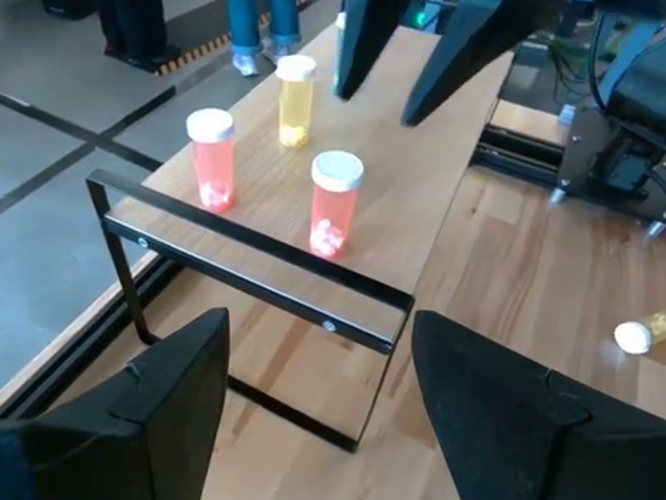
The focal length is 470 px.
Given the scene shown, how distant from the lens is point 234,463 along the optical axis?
331mm

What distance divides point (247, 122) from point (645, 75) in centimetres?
40.3

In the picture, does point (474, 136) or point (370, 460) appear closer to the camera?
point (370, 460)

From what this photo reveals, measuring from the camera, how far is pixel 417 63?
0.466m

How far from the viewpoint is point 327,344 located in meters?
0.409

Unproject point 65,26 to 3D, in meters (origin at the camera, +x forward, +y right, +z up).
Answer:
(2.624, -1.609, 1.345)

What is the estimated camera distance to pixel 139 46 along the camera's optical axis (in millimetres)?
2477

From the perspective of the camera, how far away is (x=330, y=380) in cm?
38.6

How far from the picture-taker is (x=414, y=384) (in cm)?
39.1

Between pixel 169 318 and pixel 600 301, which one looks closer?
pixel 169 318

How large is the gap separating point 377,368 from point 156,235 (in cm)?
21.8

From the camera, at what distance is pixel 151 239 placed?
0.280 meters

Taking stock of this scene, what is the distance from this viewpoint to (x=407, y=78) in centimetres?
44.1

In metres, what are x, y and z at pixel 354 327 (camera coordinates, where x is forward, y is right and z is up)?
(0.249, 0.011, -0.041)

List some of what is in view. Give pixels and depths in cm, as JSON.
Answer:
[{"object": "shelf", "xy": [428, 228], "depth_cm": 30.6}, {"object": "yellow bottle", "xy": [294, 101], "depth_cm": 33.3}]

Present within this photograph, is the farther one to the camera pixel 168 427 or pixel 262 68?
pixel 262 68

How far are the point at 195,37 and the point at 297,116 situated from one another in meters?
2.740

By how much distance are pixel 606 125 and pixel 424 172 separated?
0.435 m
